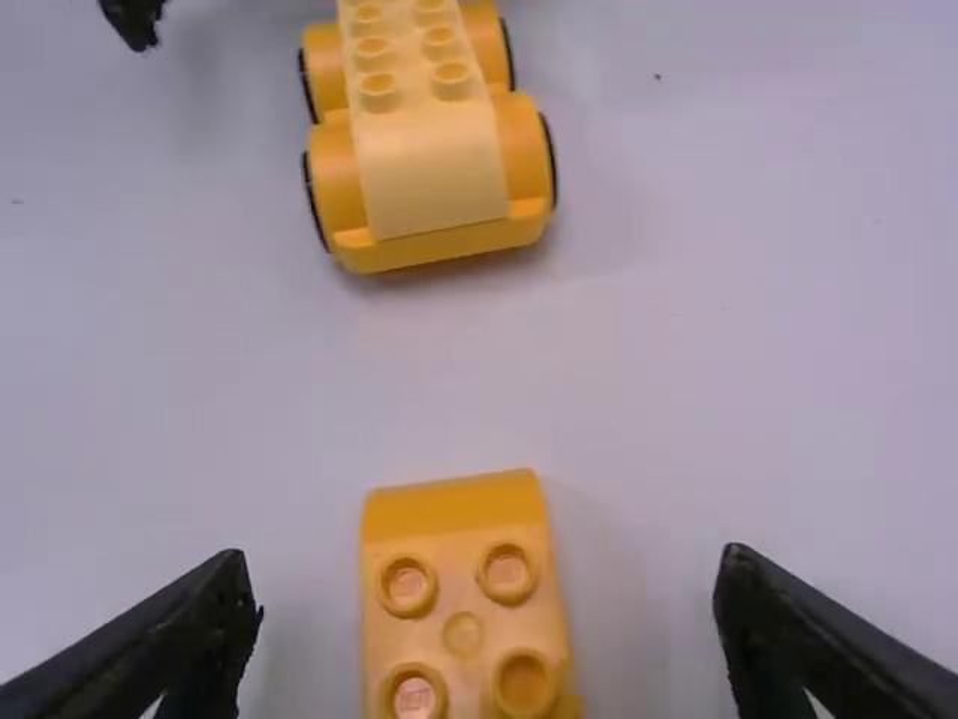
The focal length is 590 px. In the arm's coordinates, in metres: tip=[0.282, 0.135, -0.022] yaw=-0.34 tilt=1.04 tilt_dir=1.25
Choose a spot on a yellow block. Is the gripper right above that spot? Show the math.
Yellow block: pixel (464, 613)
Going straight down, the gripper lands at: (485, 581)
Error right in the image ≈ -0.003 m
Error up in the image ≈ -0.005 m
Image right, in the arm's axes = (cos(yaw), sin(yaw)) = (cos(-0.34), sin(-0.34)) = (0.943, -0.333)
Image up, in the arm's axes = (-sin(yaw), cos(yaw)) = (0.333, 0.943)
Move = error right × image right + error up × image up = -0.003 × (0.943, -0.333) + (-0.005) × (0.333, 0.943) = (-0.004, -0.004) m
Goal = tip + move = (0.282, 0.135) + (-0.004, -0.004) = (0.278, 0.131) m
Length of the move = √((-0.004)² + (-0.004)²) = 0.006 m
Lined up (within 0.02 m)? 0.006 < 0.02, so yes
